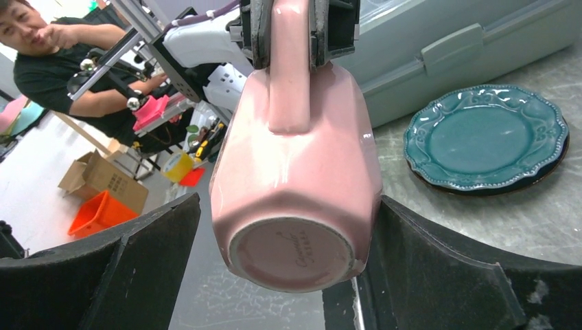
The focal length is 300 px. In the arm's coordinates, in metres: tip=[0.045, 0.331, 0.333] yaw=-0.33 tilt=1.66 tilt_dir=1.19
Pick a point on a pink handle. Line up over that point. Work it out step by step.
Pink handle: at (289, 120)
Where the gripper would land: (284, 201)
Offset right in the picture: about 0.028 m
Offset up in the picture: about -0.005 m (measured in the arm's xy plane; from this camera angle, the point appears above the landing spot)
Picture right, in the arm's axes = (cos(yaw), sin(yaw)) = (cos(-0.33), sin(-0.33)) = (0.946, -0.324)
Picture up, in the arm's axes = (-sin(yaw), cos(yaw)) = (0.324, 0.946)
Move = offset right * picture right + offset up * picture up = 0.028 * (0.946, -0.324) + (-0.005) * (0.324, 0.946) = (0.025, -0.014) m
Target = tip + move = (0.045, 0.331) + (0.025, -0.014) = (0.070, 0.317) m
Length of the move = sqrt(0.025^2 + (-0.014)^2) = 0.029 m
Lined up already (within 0.02 m)? 0.029 >= 0.02, so no
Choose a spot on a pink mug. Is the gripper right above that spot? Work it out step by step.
Pink mug: at (296, 181)
Where the gripper would land: (284, 201)
Offset right in the picture: about 0.026 m
Offset up in the picture: about -0.028 m (measured in the arm's xy plane; from this camera angle, the point appears above the landing spot)
Picture right, in the arm's axes = (cos(yaw), sin(yaw)) = (cos(-0.33), sin(-0.33)) = (0.946, -0.324)
Picture up, in the arm's axes = (-sin(yaw), cos(yaw)) = (0.324, 0.946)
Move = offset right * picture right + offset up * picture up = 0.026 * (0.946, -0.324) + (-0.028) * (0.324, 0.946) = (0.016, -0.035) m
Target = tip + move = (0.045, 0.331) + (0.016, -0.035) = (0.061, 0.296) m
Length of the move = sqrt(0.016^2 + (-0.035)^2) = 0.038 m
Lined up (within 0.02 m)? 0.038 >= 0.02, so no
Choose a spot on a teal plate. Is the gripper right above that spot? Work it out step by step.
Teal plate: at (486, 135)
Where the gripper would land: (284, 201)
Offset right in the picture: about 0.173 m
Offset up in the picture: about 0.256 m
Picture right, in the arm's axes = (cos(yaw), sin(yaw)) = (cos(-0.33), sin(-0.33)) = (0.946, -0.324)
Picture up, in the arm's axes = (-sin(yaw), cos(yaw)) = (0.324, 0.946)
Move = offset right * picture right + offset up * picture up = 0.173 * (0.946, -0.324) + 0.256 * (0.324, 0.946) = (0.247, 0.186) m
Target = tip + move = (0.045, 0.331) + (0.247, 0.186) = (0.292, 0.517) m
Length of the move = sqrt(0.247^2 + 0.186^2) = 0.309 m
Lined up (within 0.02 m)? 0.309 >= 0.02, so no
